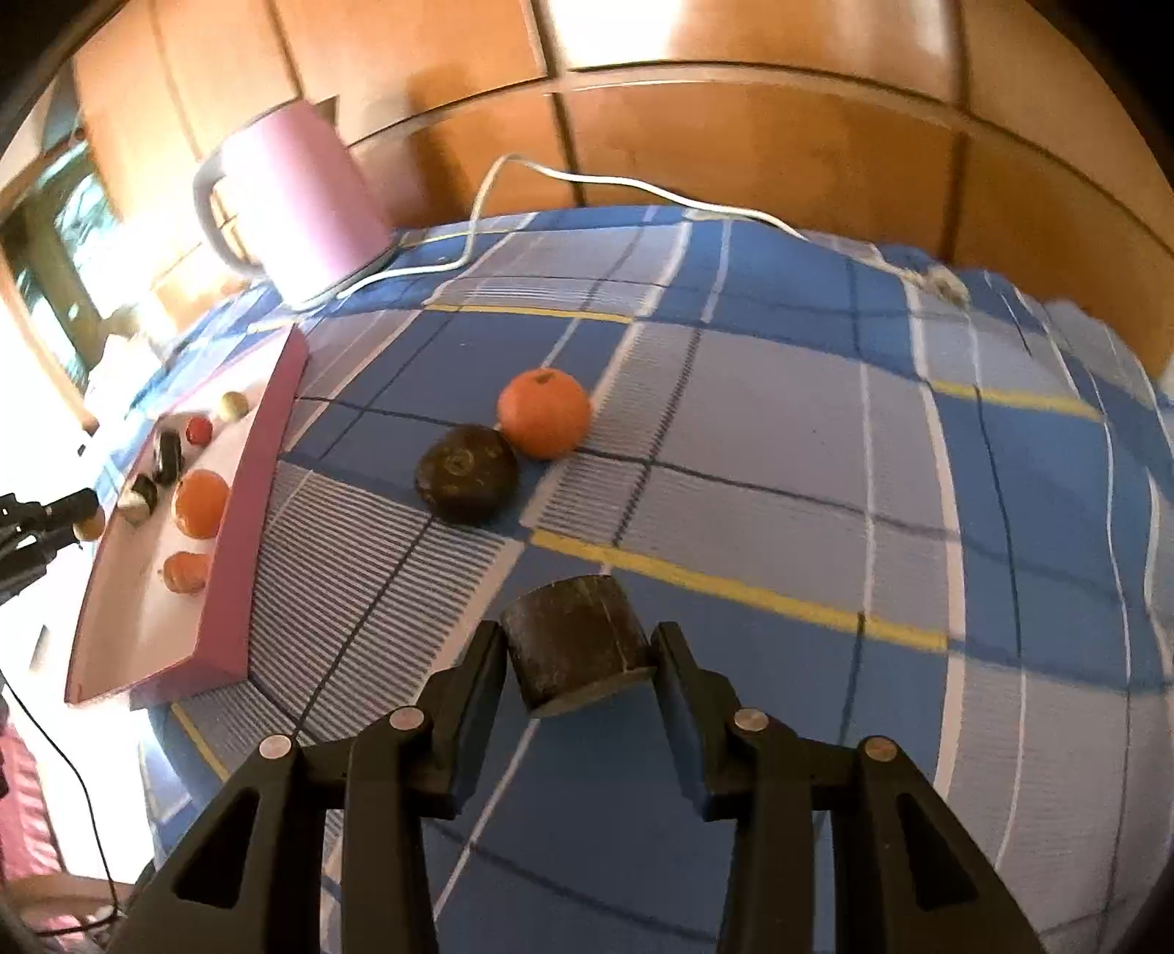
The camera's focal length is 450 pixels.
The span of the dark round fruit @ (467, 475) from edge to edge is 1.6 inches.
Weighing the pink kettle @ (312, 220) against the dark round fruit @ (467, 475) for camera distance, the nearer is the dark round fruit.
